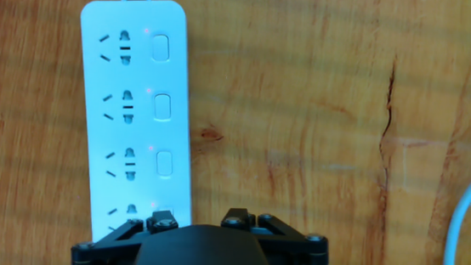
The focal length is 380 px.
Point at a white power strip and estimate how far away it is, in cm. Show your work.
Pixel: (133, 26)
Edge pixels: (87, 119), (188, 114)
Apparent span = √((188 - 87)² + (119 - 114)²) = 101 px
Actual span ≈ 7.4 cm
Distance from the camera = focal length · actual span / apparent span = 380 · 7.4 / 101 = 27.8 cm
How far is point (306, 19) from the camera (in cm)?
30.4
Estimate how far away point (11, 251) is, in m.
0.322
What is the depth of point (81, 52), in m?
0.304
